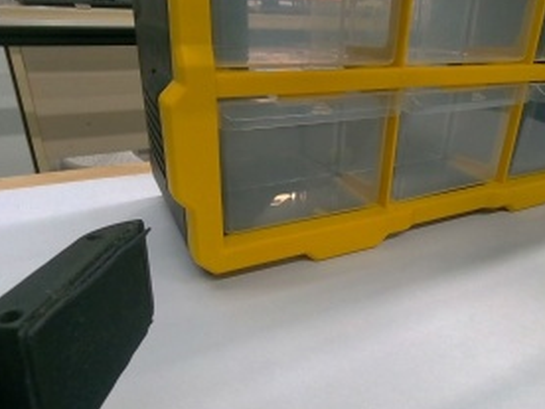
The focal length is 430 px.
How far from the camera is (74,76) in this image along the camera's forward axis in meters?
1.300

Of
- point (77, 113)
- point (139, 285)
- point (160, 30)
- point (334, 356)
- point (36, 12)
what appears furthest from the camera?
point (77, 113)

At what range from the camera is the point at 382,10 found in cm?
24.5

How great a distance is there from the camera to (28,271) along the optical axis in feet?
0.893

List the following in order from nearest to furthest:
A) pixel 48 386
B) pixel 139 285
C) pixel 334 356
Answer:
pixel 48 386 < pixel 139 285 < pixel 334 356

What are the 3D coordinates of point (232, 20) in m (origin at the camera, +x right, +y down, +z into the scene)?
(-0.019, -0.090, 0.213)

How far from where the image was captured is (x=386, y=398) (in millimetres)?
182

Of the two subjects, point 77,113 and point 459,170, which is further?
point 77,113

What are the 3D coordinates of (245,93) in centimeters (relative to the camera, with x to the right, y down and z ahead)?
(-1.3, -5.7, 22.2)

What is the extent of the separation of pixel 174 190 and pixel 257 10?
0.100 m

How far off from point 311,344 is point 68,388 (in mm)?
160

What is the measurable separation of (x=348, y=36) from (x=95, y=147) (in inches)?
51.42

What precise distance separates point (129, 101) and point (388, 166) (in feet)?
4.143

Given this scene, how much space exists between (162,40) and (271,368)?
0.173 m

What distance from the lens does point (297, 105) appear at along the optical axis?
0.235m

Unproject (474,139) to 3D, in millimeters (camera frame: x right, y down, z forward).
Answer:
(156, -50, 318)

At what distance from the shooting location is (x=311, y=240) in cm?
27.2

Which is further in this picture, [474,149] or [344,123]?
[474,149]

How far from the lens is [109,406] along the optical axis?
0.182m

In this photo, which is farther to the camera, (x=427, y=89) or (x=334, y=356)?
(x=427, y=89)

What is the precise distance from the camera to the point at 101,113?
4.499ft

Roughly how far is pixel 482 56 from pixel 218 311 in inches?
9.62

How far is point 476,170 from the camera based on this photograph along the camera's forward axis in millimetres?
334
